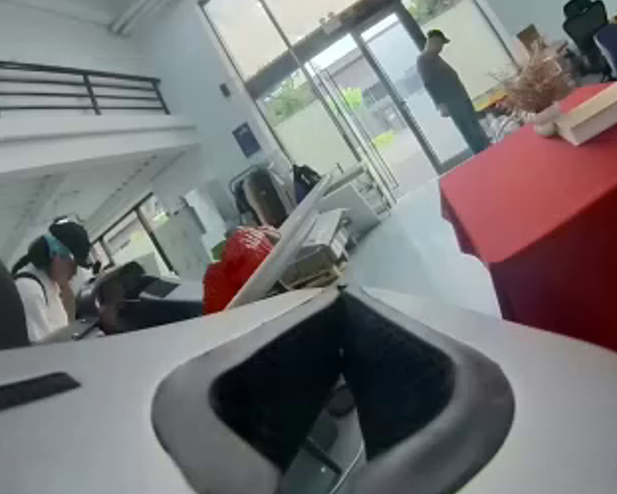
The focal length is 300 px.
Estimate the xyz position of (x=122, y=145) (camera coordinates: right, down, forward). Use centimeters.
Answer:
(-228.7, -106.7, 322.9)

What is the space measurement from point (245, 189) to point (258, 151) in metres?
0.650

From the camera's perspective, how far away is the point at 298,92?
149.19 inches

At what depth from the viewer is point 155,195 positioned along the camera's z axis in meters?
4.797

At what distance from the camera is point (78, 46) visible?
292.6 cm

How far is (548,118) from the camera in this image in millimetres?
621

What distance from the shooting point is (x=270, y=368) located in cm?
8.7

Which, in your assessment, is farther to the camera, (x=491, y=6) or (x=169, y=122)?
(x=169, y=122)

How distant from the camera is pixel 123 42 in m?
3.634

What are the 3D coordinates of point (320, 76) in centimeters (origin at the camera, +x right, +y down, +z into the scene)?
(12.5, -231.3, 364.0)

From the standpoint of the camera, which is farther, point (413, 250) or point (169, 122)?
point (169, 122)

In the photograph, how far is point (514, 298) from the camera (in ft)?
1.508

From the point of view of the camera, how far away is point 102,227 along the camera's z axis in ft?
16.592

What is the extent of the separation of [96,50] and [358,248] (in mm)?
4450

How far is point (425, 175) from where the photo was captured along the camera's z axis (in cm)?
386.9

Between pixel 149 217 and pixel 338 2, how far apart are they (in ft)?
14.928

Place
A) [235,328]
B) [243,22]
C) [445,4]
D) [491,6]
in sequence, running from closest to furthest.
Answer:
1. [235,328]
2. [491,6]
3. [445,4]
4. [243,22]

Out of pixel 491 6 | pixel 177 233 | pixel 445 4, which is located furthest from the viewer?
pixel 177 233

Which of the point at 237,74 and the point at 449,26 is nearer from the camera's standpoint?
the point at 449,26

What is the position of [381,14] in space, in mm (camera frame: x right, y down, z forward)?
(954, -3060, 3097)

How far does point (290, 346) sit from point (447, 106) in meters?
3.247

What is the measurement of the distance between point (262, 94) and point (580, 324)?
434.3 cm

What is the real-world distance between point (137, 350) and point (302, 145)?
4.238 m
